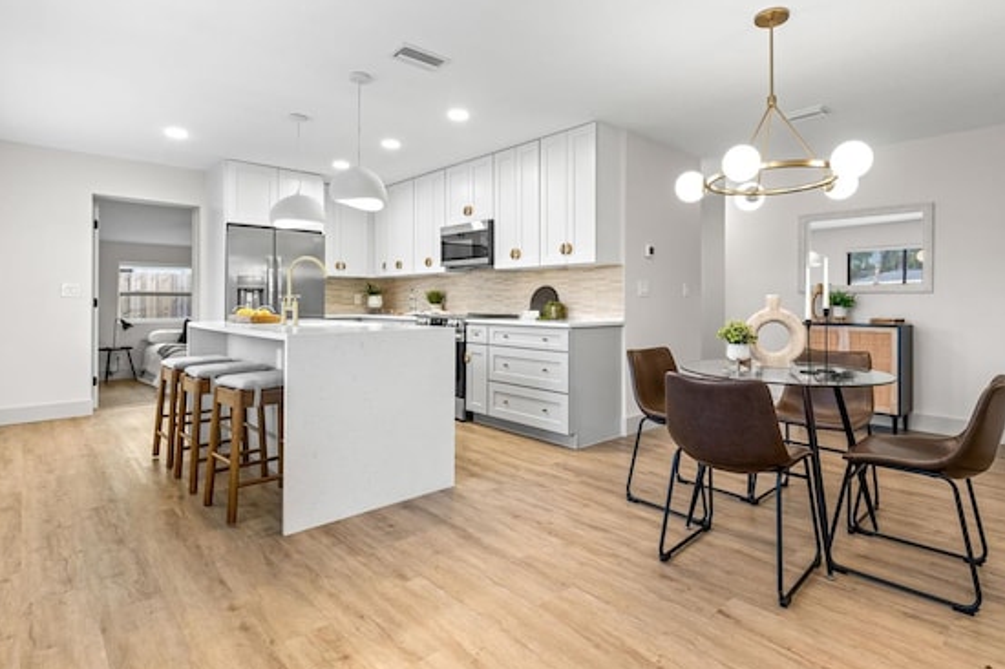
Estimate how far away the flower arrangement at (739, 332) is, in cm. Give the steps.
Edges: (717, 333), (755, 333)
Physical size: about 18.3 cm
Size in the image = 755 - 717 = 38 px
Focal length: about 550 px
Depth = focal length * physical size / size in the image = 550 * 18.3 / 38 = 264.9 cm
